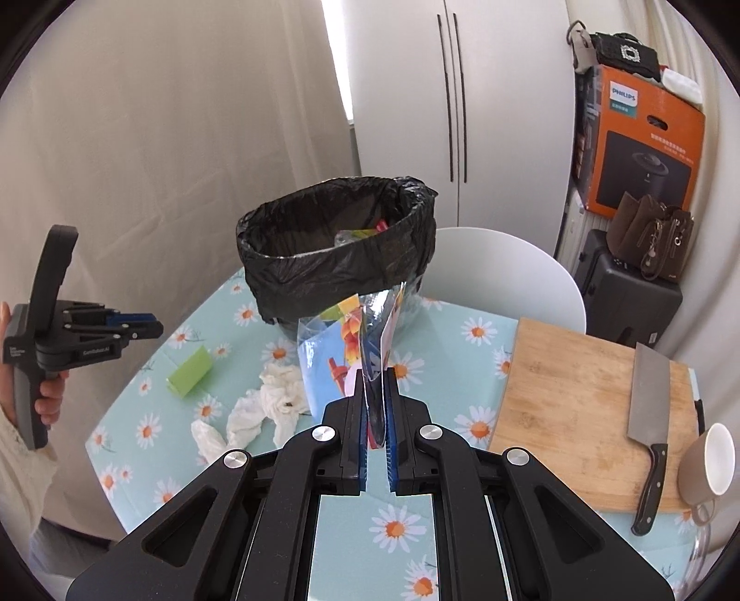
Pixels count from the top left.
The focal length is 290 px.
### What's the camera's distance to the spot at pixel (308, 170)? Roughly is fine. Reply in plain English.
Along the camera's viewing axis, the spot at pixel (308, 170) is 40 in out.

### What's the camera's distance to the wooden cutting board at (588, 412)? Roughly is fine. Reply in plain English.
Along the camera's viewing axis, the wooden cutting board at (588, 412) is 10 in out.

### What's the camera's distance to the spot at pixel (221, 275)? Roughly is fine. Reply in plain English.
Along the camera's viewing axis, the spot at pixel (221, 275) is 32 in out.

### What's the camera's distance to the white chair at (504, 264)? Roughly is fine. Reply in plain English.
Along the camera's viewing axis, the white chair at (504, 264) is 18 in out.

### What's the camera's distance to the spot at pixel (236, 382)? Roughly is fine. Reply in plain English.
Along the camera's viewing axis, the spot at pixel (236, 382) is 15 in out.

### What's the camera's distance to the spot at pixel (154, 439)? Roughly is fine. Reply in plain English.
Along the camera's viewing axis, the spot at pixel (154, 439) is 12 in out.

